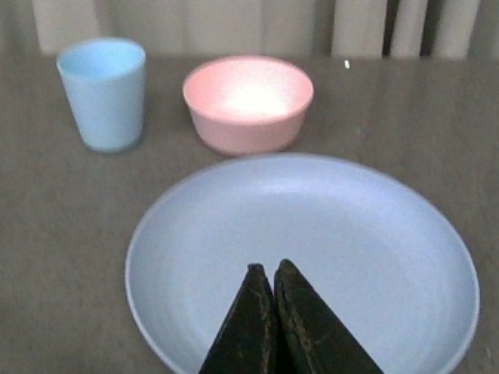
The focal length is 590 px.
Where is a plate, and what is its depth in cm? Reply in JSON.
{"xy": [381, 256], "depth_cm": 41.7}
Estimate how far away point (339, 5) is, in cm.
67.2
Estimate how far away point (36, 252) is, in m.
0.436
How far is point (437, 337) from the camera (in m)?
0.353
